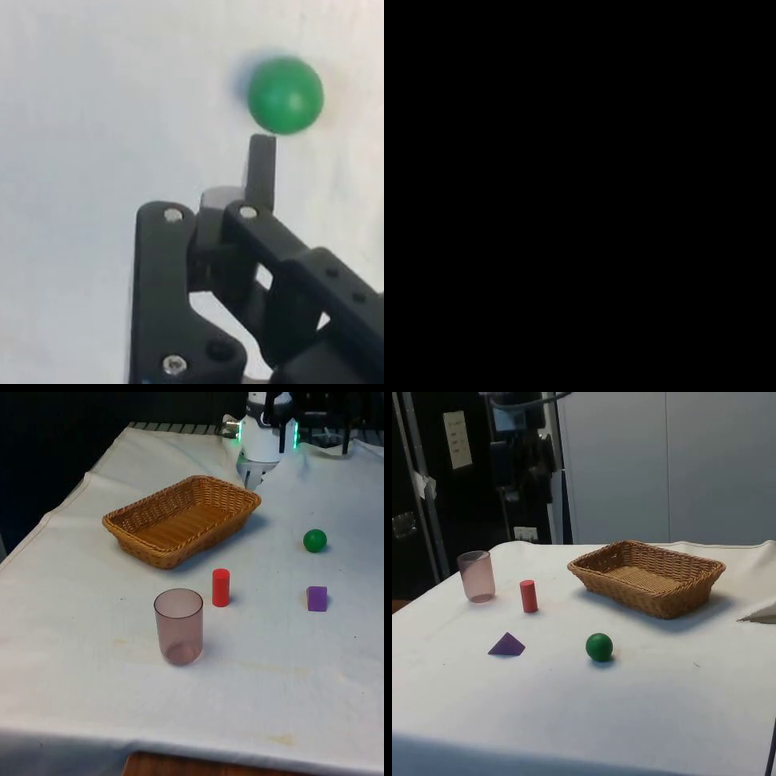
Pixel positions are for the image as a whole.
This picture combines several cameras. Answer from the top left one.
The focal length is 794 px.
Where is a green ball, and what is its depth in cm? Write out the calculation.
Pixel: (286, 93)
Endpoints: (272, 58), (296, 133)
Span in the image = sqrt((296 - 272)^2 + (133 - 58)^2) = 79 px
Actual span: about 4.3 cm
Depth = focal length * actual span / span in the image = 794 * 4.3 / 79 = 43.2 cm
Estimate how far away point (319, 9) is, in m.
0.449
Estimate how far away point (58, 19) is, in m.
0.460
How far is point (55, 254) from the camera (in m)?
0.585
